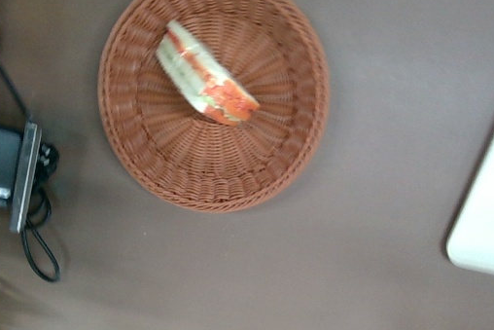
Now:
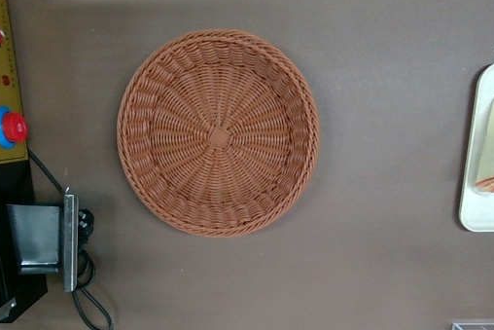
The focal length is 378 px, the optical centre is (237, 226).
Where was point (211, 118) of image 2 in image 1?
hidden
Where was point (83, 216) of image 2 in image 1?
[46, 151]
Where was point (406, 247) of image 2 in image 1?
[384, 263]
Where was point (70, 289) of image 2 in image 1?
[16, 228]
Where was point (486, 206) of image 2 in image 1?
[476, 242]
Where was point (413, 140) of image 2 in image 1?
[422, 153]
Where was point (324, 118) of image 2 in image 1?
[334, 106]
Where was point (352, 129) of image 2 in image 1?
[361, 126]
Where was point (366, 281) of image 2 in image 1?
[334, 288]
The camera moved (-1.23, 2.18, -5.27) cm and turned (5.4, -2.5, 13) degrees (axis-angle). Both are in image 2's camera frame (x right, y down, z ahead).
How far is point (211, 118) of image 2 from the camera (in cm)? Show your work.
In image 1: hidden, so can't triangulate
Estimated depth: about 57.7 cm
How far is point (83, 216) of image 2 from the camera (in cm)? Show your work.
In image 1: (46, 151)
Lens distortion: small
Without the rotation = (46, 151) rotated by (-5.4, 2.5, -13) degrees = (60, 230)
Disparity in x = 60 - 83 = -23 px
Pixels from centre = 60 - 237 = -177 px
Depth = (focal length * move right - pixels from centre * move ahead) / disparity = (378 * (-1.23) - (-177) * (-5.27)) / (-23) = (-464.94 - 932.79) / (-23) = -1397.73 / (-23) = 60.8 cm
